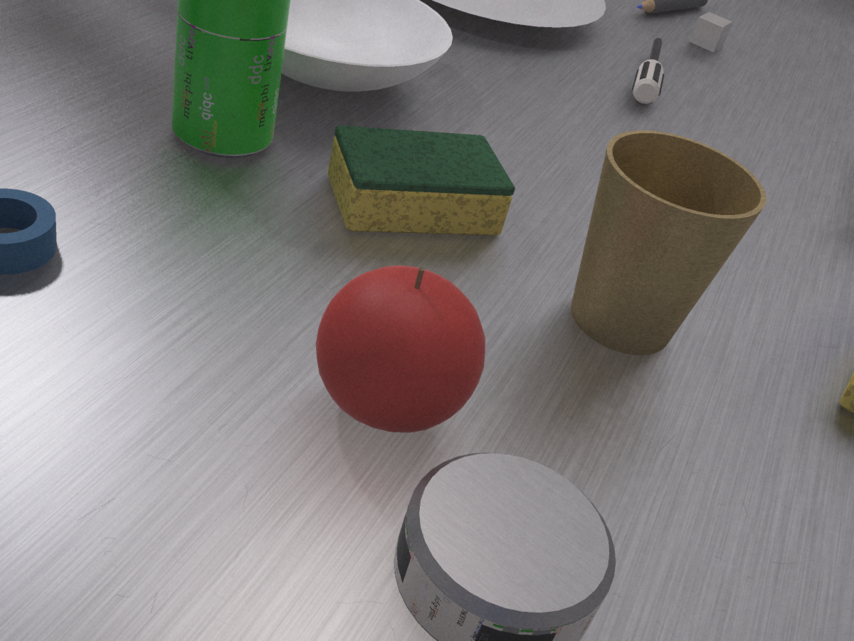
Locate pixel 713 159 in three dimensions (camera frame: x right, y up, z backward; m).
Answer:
(0.160, 0.090, -0.520)

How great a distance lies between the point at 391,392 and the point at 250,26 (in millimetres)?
264

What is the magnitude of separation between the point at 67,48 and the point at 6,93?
83mm

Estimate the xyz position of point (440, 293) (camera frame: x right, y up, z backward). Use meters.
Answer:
(0.006, 0.012, -0.412)

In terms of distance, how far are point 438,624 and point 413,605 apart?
0.54 inches

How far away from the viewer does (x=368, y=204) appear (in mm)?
552

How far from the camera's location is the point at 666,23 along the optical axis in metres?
1.005

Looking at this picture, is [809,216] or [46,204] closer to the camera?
[46,204]

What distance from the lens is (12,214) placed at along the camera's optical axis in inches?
19.34

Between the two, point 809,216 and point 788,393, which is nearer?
point 788,393

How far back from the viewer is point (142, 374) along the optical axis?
17.09 inches

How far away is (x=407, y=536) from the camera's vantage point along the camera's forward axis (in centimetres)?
35.7

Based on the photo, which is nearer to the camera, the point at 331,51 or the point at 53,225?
the point at 53,225

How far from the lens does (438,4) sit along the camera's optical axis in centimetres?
89.9

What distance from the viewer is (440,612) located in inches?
13.59

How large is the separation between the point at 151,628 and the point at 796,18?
3.525 feet

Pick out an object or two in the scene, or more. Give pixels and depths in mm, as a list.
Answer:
- can [502,553]: 354 mm
- bowl [361,43]: 774 mm

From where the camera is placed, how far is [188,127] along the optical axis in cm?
58.5
